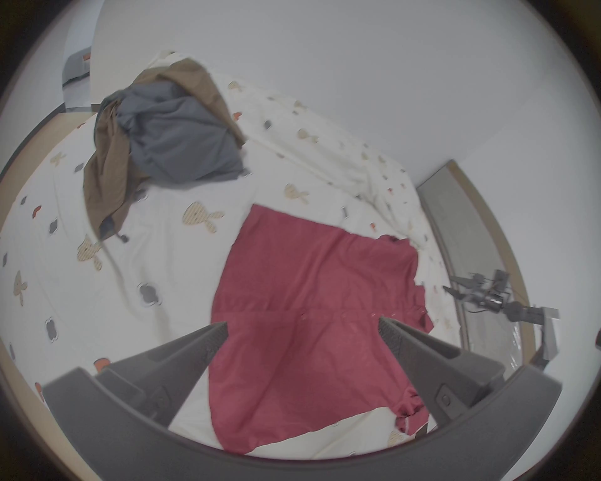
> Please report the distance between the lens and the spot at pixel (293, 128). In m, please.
The depth is 0.533 metres.
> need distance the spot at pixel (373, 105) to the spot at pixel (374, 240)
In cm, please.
They're about 84.8 centimetres apart.
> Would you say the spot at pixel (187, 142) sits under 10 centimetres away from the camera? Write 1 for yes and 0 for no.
0
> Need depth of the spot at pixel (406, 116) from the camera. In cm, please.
Maybe 73.1 centimetres.
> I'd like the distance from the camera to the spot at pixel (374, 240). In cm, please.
About 46.6 centimetres from the camera.
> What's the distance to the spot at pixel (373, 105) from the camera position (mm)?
It's roughly 717 millimetres from the lens.
